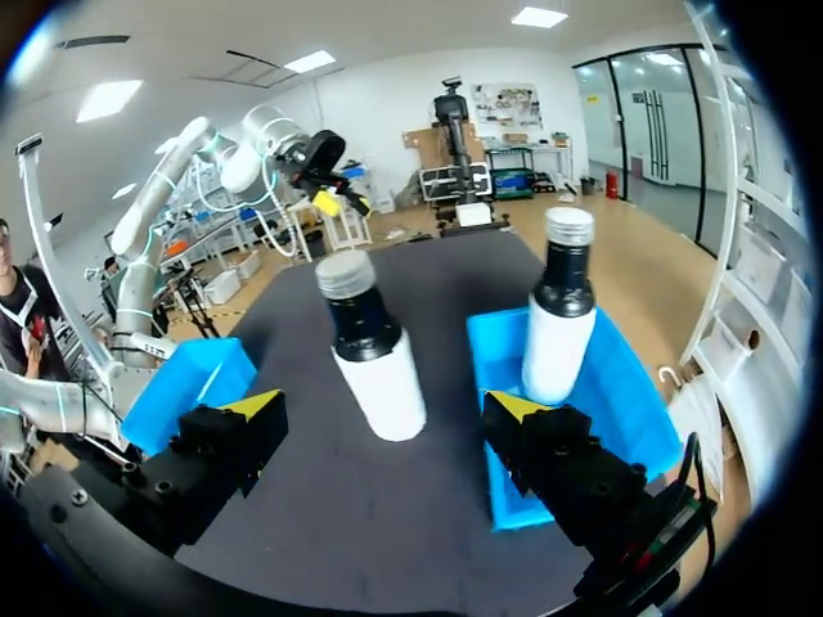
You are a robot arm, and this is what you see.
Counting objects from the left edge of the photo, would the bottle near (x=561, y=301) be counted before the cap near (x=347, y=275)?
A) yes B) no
B
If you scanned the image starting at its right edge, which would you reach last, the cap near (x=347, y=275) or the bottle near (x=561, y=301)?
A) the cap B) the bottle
A
